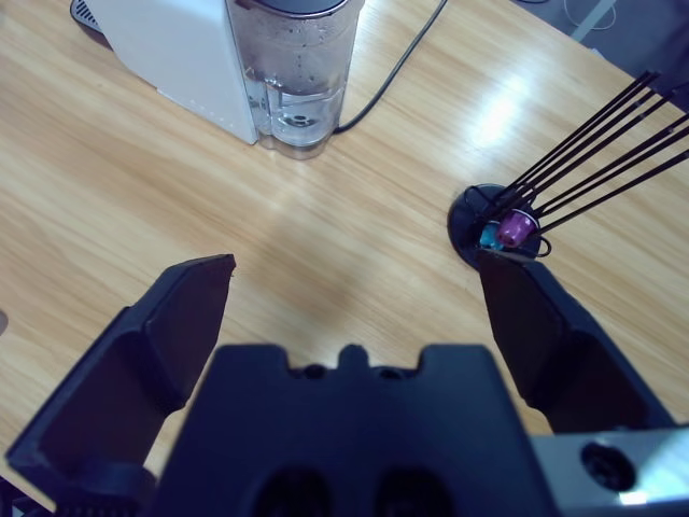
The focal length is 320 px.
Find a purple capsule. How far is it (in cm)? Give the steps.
Location: (518, 225)
Edge pixels: (505, 218), (525, 239)
Span in the image = √((525 − 505)² + (239 − 218)²) = 29 px
True span ≈ 2.6 cm
Depth = focal length × true span / span in the image = 320 × 2.6 / 29 = 28.7 cm
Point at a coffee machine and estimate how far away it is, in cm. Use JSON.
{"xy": [259, 67], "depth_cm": 24.6}
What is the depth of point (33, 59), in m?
0.342
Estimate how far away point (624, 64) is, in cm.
152.9
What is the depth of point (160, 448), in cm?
26.3
